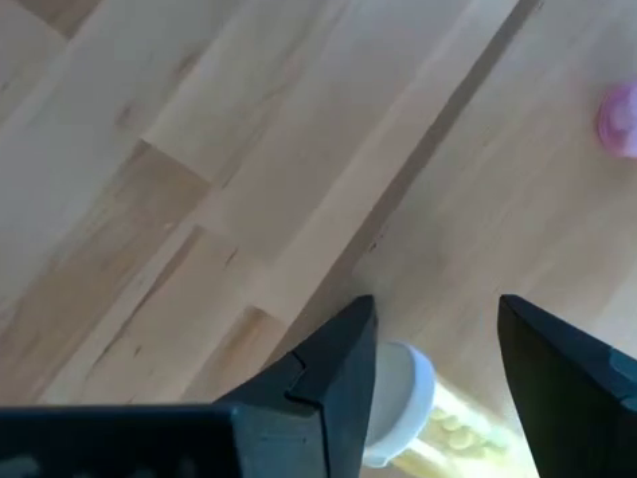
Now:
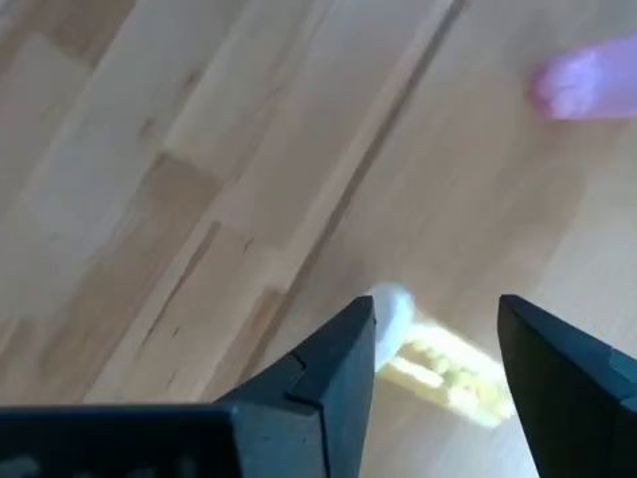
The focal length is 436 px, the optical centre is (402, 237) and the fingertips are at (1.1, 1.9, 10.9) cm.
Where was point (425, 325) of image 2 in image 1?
[447, 398]
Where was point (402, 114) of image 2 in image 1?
[448, 133]
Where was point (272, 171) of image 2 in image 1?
[268, 175]
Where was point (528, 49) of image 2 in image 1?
[602, 67]
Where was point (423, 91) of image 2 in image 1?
[476, 107]
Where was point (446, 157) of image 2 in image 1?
[495, 191]
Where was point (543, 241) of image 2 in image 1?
[592, 299]
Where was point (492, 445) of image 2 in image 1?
out of view
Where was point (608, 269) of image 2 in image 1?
out of view
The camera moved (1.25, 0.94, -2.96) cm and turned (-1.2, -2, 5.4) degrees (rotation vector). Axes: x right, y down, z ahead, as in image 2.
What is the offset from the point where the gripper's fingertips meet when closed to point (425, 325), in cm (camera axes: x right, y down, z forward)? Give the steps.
Match in image 1: (447, 398)
Lens distortion: small
With the camera's turn undone = (447, 398) rotated by (1.2, 2, -5.4) degrees = (477, 383)
Parallax in y = 383 − 325 = 58 px
Pixels from centre = 383 − 237 = 146 px
Depth = (focal length × move down − pixels from centre × move ahead) ÷ parallax = (436 × 0.94 − 146 × (-2.96)) ÷ 58 = (409.84 − (-432.16)) ÷ 58 = 842 ÷ 58 = 14.5 cm
Right of the camera = (x − centre x) × depth ÷ focal length = (425 − 402) × 14.5 ÷ 436 = 0.8 cm
Down from the camera = (y − centre y) × depth ÷ focal length = (325 − 237) × 14.5 ÷ 436 = 2.9 cm
Offset = (right, down, depth) − fingertips = (0.8, 2.9, 14.5) − (1.1, 1.9, 10.9) = (-0.3, 1.0, 3.6) cm
Would the fingertips close on that exact spot? no
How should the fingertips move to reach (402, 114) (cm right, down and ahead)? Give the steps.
Match in image 1: (448, 133)
Lens distortion: small
With the camera's turn undone = (448, 133) rotated by (1.2, 2, -5.4) degrees = (453, 118)
Parallax in x = 453 − 402 = 51 px
Pixels from centre = 453 − 402 = 51 px
Depth = (focal length × move right − pixels from centre × move ahead) ÷ parallax = (436 × 1.25 − 51 × (-2.96)) ÷ 51 = (545 − (-150.96)) ÷ 51 = 695.96 ÷ 51 = 13.6 cm
Right of the camera = (x − centre x) × depth ÷ focal length = (402 − 402) × 13.6 ÷ 436 = 0.0 cm
Down from the camera = (y − centre y) × depth ÷ focal length = (114 − 237) × 13.6 ÷ 436 = -3.8 cm
Offset = (right, down, depth) − fingertips = (0.0, -3.8, 13.6) − (1.1, 1.9, 10.9) = (-1.1, -5.7, 2.7) cm
Would the fingertips close on that exact spot? no
